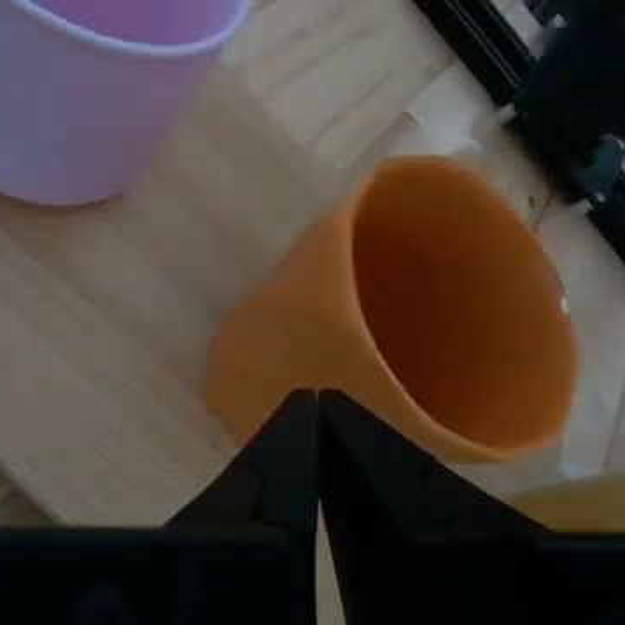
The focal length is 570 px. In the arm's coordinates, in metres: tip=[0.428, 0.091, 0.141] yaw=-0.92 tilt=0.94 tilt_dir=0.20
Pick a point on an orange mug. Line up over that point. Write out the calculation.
Orange mug: at (401, 316)
Spot straight below the gripper: (134, 498)
Gap right in the picture ≈ 0.084 m
Gap up in the picture ≈ 0.071 m
Picture right, in the arm's axes = (cos(yaw), sin(yaw)) = (cos(-0.92), sin(-0.92)) = (0.606, -0.796)
Picture up, in the arm's axes = (-sin(yaw), cos(yaw)) = (0.796, 0.606)
Move = gap right * picture right + gap up * picture up = 0.084 * (0.606, -0.796) + 0.071 * (0.796, 0.606) = (0.107, -0.024) m
New position = tip + move = (0.428, 0.091) + (0.107, -0.024) = (0.535, 0.067) m
Distance to move = sqrt(0.107^2 + (-0.024)^2) = 0.110 m
Lined up already (within 0.02 m)? 0.110 >= 0.02, so no
